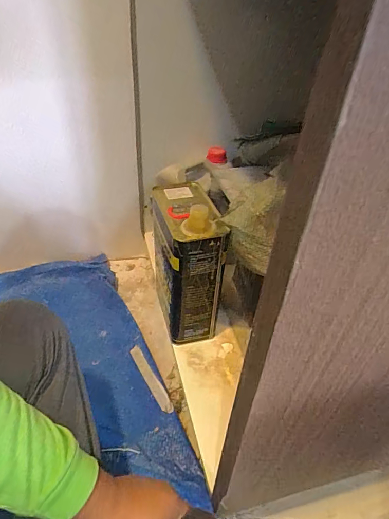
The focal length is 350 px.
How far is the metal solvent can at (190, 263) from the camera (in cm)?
62.8
